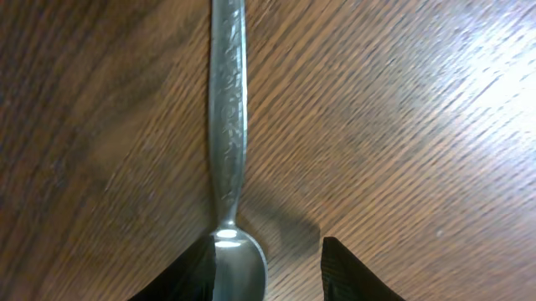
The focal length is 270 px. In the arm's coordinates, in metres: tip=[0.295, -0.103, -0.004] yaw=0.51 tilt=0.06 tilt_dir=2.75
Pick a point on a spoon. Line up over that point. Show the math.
Spoon: pixel (240, 260)
Where the gripper would land: (265, 238)
Gap right in the picture ~ -0.008 m
Gap up in the picture ~ -0.009 m
Picture right, in the arm's axes = (cos(yaw), sin(yaw)) = (cos(0.51), sin(0.51)) = (0.873, 0.488)
Picture up, in the arm's axes = (-sin(yaw), cos(yaw)) = (-0.488, 0.873)
Move = gap right * picture right + gap up * picture up = -0.008 * (0.873, 0.488) + (-0.009) * (-0.488, 0.873) = (-0.003, -0.012) m
New position = tip + move = (0.295, -0.103) + (-0.003, -0.012) = (0.292, -0.115) m
Distance to move = sqrt((-0.003)**2 + (-0.012)**2) = 0.012 m
Lined up before the move (within 0.02 m)? 0.012 < 0.02, so yes
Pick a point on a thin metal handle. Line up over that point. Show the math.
Thin metal handle: pixel (228, 90)
Where the gripper would land: (265, 238)
Gap right in the picture ~ -0.011 m
Gap up in the picture ~ 0.054 m
Picture right, in the arm's axes = (cos(yaw), sin(yaw)) = (cos(0.51), sin(0.51)) = (0.873, 0.488)
Picture up, in the arm's axes = (-sin(yaw), cos(yaw)) = (-0.488, 0.873)
Move = gap right * picture right + gap up * picture up = -0.011 * (0.873, 0.488) + 0.054 * (-0.488, 0.873) = (-0.036, 0.042) m
New position = tip + move = (0.295, -0.103) + (-0.036, 0.042) = (0.259, -0.061) m
Distance to move = sqrt((-0.036)**2 + 0.042**2) = 0.055 m
Lined up before the move (within 0.02 m)? 0.055 >= 0.02, so no
